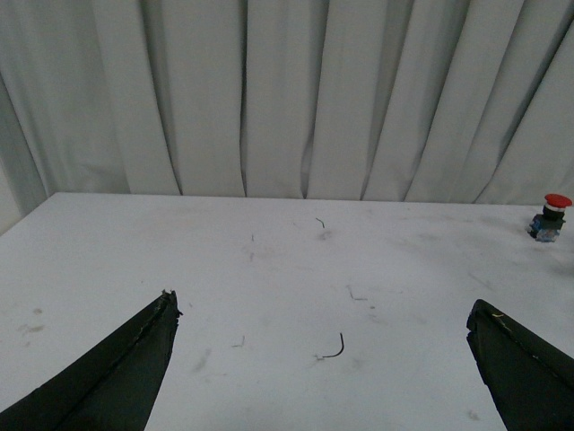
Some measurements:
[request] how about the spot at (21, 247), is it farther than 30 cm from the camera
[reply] Yes.
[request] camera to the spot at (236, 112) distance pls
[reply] Approximately 58.5 cm.
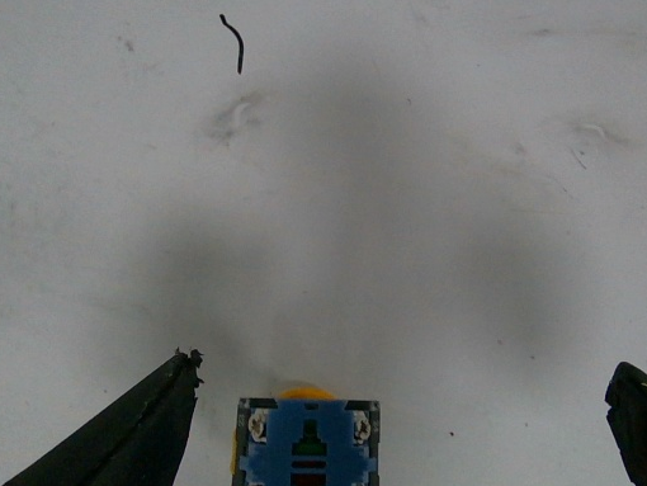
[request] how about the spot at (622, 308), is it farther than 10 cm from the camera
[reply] Yes.
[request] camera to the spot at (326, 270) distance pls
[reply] Approximately 21.0 cm.
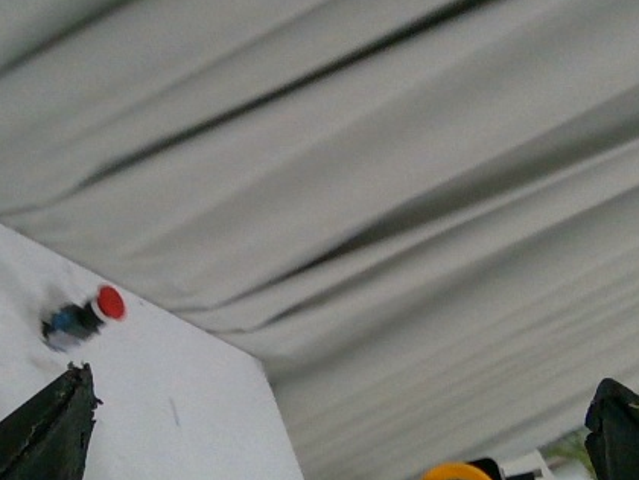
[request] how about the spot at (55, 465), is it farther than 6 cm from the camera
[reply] Yes.
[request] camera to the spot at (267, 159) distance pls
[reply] Approximately 62.3 cm.
